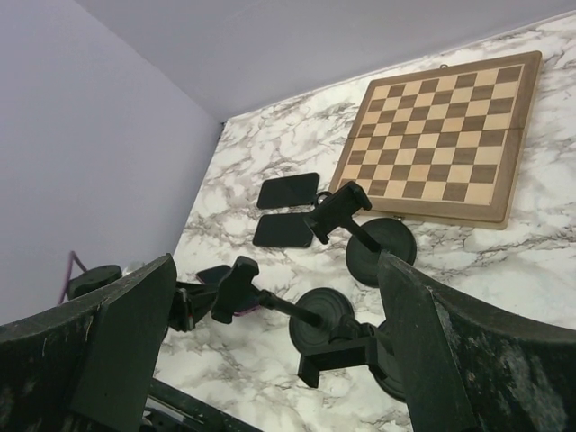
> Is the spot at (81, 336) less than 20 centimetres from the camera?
yes
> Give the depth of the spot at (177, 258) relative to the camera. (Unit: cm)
87.5 centimetres
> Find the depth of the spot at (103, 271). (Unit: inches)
19.0 inches
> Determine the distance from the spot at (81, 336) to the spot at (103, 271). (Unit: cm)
45.3 centimetres
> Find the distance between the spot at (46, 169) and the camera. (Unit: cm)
72.5 centimetres
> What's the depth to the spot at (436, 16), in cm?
61.9 centimetres
